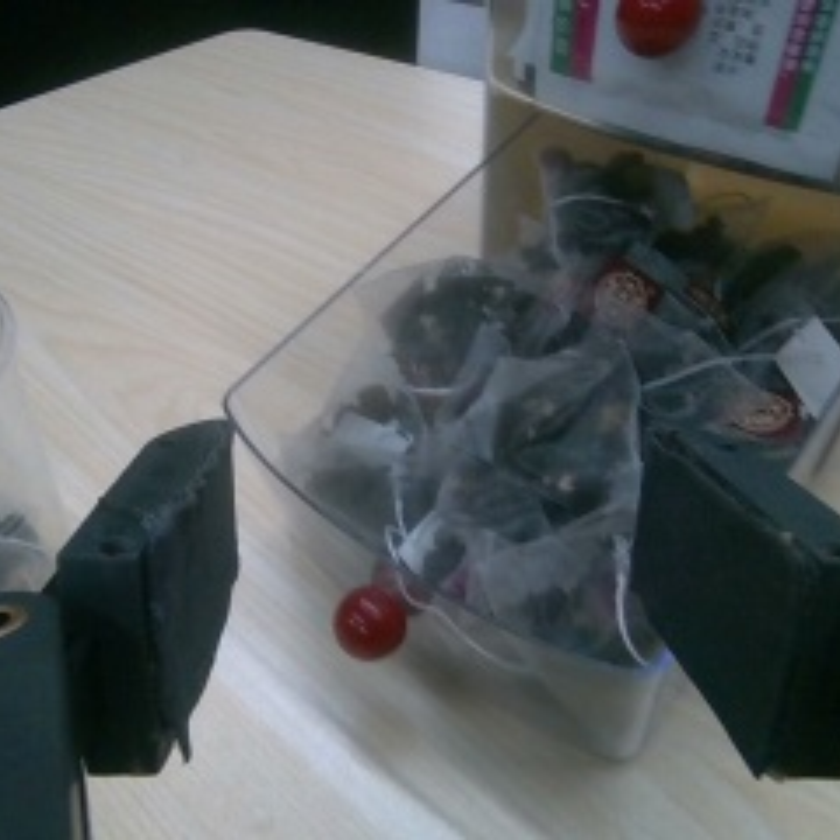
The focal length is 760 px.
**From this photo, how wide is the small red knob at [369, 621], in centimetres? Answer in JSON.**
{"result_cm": 1.7}

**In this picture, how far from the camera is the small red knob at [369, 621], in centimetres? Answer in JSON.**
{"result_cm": 17.4}

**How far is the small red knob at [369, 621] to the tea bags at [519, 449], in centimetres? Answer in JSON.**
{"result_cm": 5.4}

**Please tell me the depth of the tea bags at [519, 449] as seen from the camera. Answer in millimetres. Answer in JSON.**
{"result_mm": 183}

